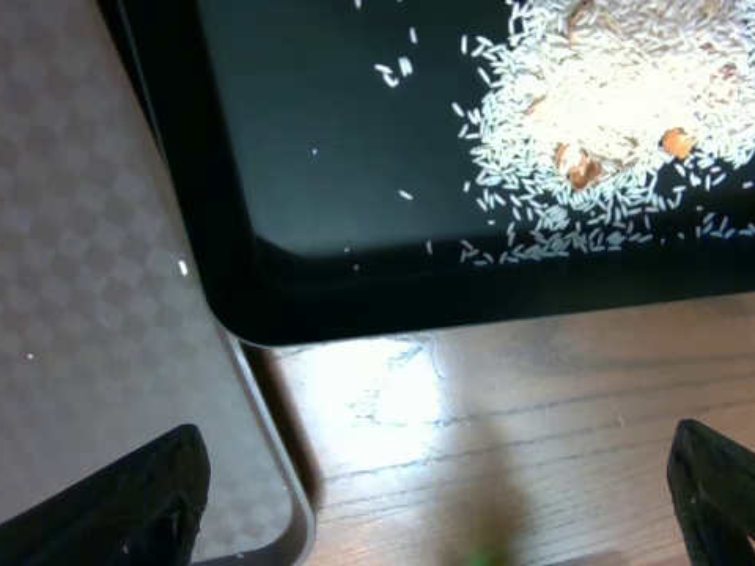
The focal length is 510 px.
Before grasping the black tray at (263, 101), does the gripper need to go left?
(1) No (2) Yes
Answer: 2
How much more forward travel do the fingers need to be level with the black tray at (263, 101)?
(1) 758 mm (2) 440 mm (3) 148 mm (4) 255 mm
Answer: 3
